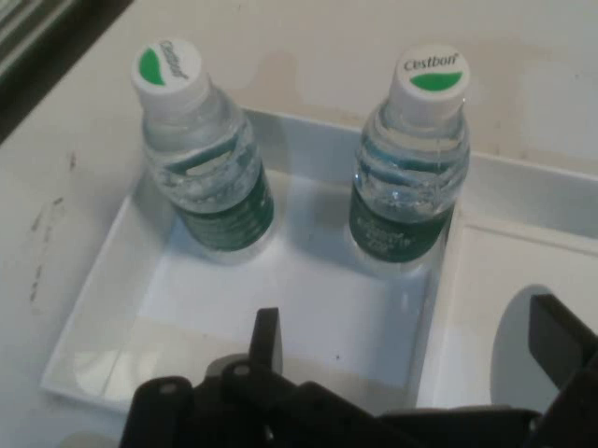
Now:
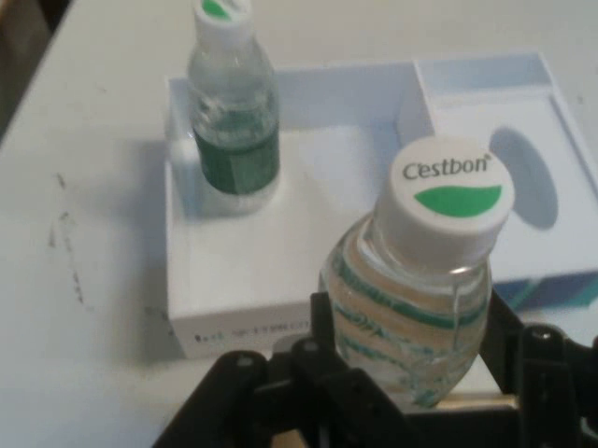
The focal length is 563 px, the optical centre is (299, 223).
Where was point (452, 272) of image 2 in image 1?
moved
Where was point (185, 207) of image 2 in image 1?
[170, 234]
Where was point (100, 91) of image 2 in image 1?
hidden
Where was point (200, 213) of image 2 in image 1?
[183, 245]
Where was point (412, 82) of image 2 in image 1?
hidden
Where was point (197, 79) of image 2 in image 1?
[147, 134]
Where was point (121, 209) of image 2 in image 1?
[112, 213]
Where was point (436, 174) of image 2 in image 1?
moved
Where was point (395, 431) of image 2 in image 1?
on the gripper
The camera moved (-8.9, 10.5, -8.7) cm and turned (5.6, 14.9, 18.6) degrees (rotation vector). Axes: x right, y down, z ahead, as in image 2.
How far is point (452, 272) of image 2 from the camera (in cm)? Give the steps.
In image 1: it moved, so can't triangulate
Estimated depth ≈ 14.2 cm
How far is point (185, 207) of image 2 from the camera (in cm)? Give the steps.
In image 1: (170, 234)
Lens distortion: small
Corrected for the turn = (170, 234) rotated by (-5.6, -14.9, -18.6) degrees = (24, 363)
Shift in x = 24 - 185 = -161 px
Pixels from centre = 24 - 299 = -275 px
Depth = (focal length · move right - pixels from centre · move ahead) / shift = (563 · (-8.9) - (-275) · (-8.7)) / (-161) = (-5010.7 - 2392.5) / (-161) = -7403.2 / (-161) = 46.0 cm
